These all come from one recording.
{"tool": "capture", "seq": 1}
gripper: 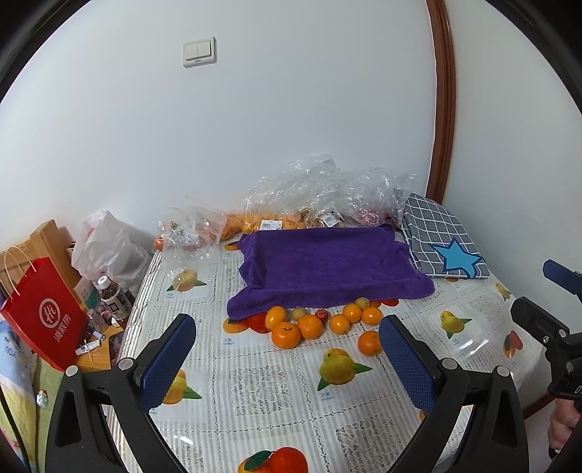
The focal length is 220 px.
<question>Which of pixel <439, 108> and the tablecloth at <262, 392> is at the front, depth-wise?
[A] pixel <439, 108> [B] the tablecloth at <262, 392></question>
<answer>[B] the tablecloth at <262, 392></answer>
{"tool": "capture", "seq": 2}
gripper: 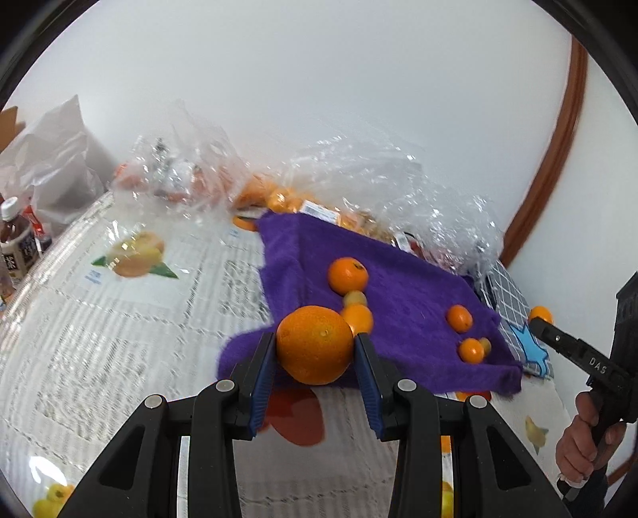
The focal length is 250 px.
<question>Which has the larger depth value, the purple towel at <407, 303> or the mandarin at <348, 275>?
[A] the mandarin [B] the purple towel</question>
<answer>[B] the purple towel</answer>
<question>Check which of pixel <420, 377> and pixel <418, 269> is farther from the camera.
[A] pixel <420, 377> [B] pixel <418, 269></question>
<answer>[B] pixel <418, 269></answer>
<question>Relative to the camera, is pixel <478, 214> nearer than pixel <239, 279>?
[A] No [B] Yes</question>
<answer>[A] No</answer>
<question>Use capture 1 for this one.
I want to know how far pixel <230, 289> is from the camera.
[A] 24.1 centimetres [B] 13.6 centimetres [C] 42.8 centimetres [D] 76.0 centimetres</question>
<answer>[C] 42.8 centimetres</answer>
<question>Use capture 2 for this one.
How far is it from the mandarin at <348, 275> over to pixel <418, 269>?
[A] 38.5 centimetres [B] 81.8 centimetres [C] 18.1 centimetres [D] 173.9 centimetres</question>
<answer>[C] 18.1 centimetres</answer>
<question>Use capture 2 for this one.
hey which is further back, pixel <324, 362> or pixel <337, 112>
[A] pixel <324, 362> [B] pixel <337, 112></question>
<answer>[B] pixel <337, 112></answer>
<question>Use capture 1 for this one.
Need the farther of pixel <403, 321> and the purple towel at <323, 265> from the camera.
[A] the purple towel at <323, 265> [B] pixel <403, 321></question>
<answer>[A] the purple towel at <323, 265></answer>
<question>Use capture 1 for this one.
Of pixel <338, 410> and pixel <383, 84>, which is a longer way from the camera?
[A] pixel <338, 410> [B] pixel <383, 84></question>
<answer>[B] pixel <383, 84></answer>
